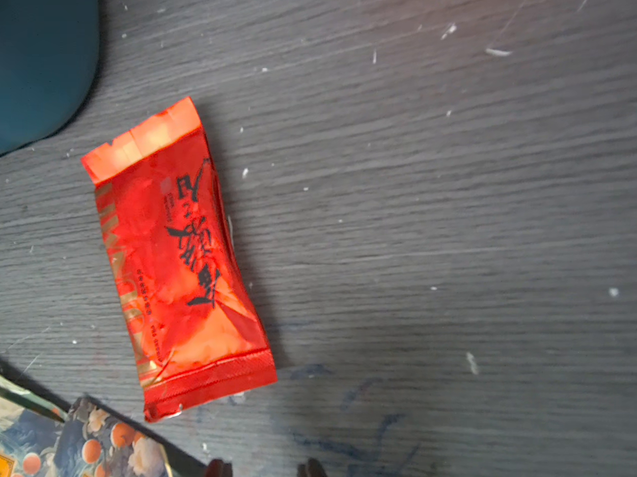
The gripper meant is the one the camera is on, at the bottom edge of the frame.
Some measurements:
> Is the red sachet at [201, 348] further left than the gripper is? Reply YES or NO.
YES
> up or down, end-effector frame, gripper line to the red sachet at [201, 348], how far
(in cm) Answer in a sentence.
In the end effector frame, the vertical misalignment between the approach axis and the red sachet at [201, 348] is 1.3 centimetres up.
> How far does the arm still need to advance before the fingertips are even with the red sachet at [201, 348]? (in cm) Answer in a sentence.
Counting only the direction the gripper points, the red sachet at [201, 348] is ahead of the jaw tips by 3.6 centimetres.
